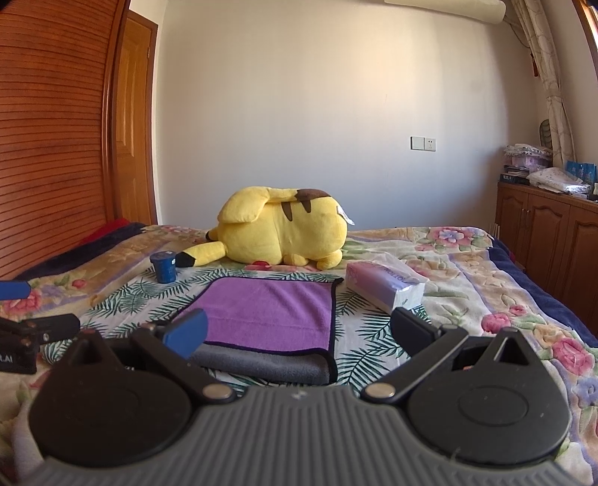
| camera-nearest of pixel (232, 85) and pixel (197, 195) | pixel (232, 85) |
| camera-nearest of pixel (129, 49) and pixel (200, 29) | pixel (129, 49) |
| pixel (376, 64) depth (m) | 1.47 |
| Euclidean distance pixel (197, 195) to pixel (232, 85) (m) | 0.83 |
